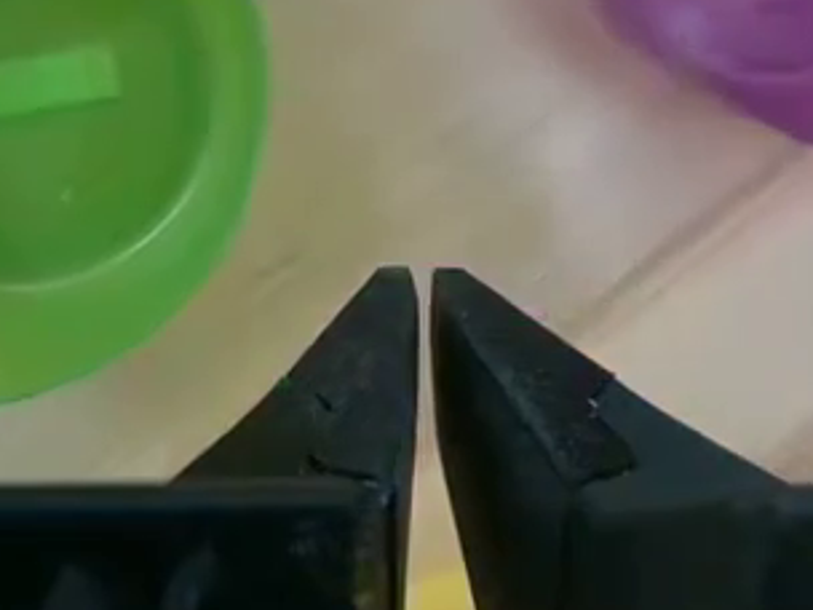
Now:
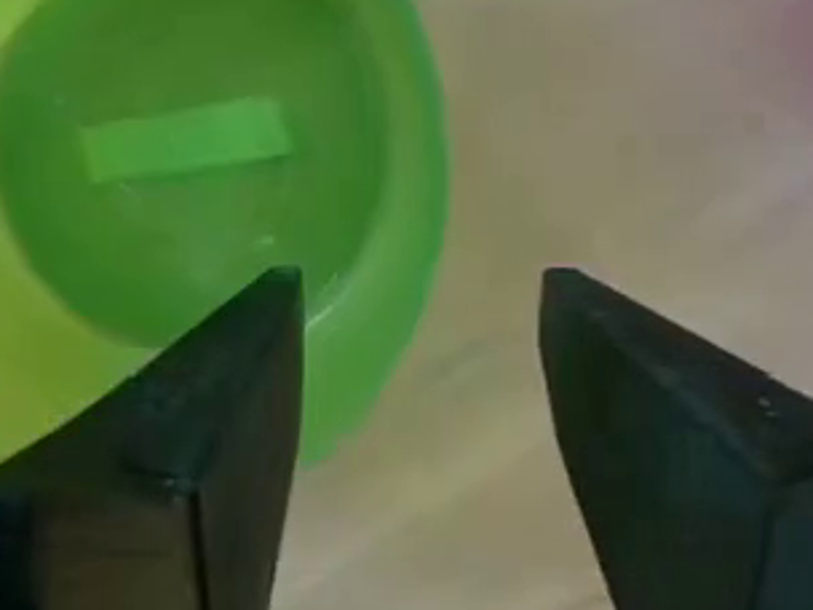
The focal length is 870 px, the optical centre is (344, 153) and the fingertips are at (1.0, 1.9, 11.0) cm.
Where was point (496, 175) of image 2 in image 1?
[299, 106]
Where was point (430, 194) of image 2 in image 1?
[245, 122]
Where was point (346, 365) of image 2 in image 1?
[173, 274]
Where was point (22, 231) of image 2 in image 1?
out of view
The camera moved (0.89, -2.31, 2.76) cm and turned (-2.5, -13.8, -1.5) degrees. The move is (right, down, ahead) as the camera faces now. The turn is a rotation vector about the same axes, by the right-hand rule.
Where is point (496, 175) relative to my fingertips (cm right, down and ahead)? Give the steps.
In image 1: (299, 106)
Lens distortion: small
Corrected for the turn = (299, 106) rotated by (2.5, 13.8, 1.5) degrees = (513, 68)
Shift in y = 68 - 175 = -107 px
Pixels from centre = 68 - 153 = -85 px
Depth = (focal length * move down - pixels from centre * move ahead) / shift = (870 * (-2.31) - (-85) * 2.76) / (-107) = (-2009.7 - (-234.6)) / (-107) = -1775.1 / (-107) = 16.6 cm
Right of the camera = (x - centre x) * depth / focal length = (496 - 344) * 16.6 / 870 = 2.9 cm
Down from the camera = (y - centre y) * depth / focal length = (175 - 153) * 16.6 / 870 = 0.4 cm
From the fingertips = (right, down, depth) - fingertips = (2.9, 0.4, 16.6) - (1.0, 1.9, 11.0) = (1.9, -1.5, 5.6) cm
Would the fingertips close on that exact spot? no
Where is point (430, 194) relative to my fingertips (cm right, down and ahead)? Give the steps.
In image 1: (245, 122)
Lens distortion: small
Corrected for the turn = (245, 122) rotated by (2.5, 13.8, 1.5) degrees = (457, 84)
Shift in y = 84 - 194 = -110 px
Pixels from centre = 84 - 153 = -69 px
Depth = (focal length * move down - pixels from centre * move ahead) / shift = (870 * (-2.31) - (-69) * 2.76) / (-110) = (-2009.7 - (-190.44)) / (-110) = -1819.26 / (-110) = 16.5 cm
Right of the camera = (x - centre x) * depth / focal length = (430 - 344) * 16.5 / 870 = 1.6 cm
Down from the camera = (y - centre y) * depth / focal length = (194 - 153) * 16.5 / 870 = 0.8 cm
From the fingertips = (right, down, depth) - fingertips = (1.6, 0.8, 16.5) - (1.0, 1.9, 11.0) = (0.6, -1.1, 5.5) cm
Would the fingertips close on that exact spot? no
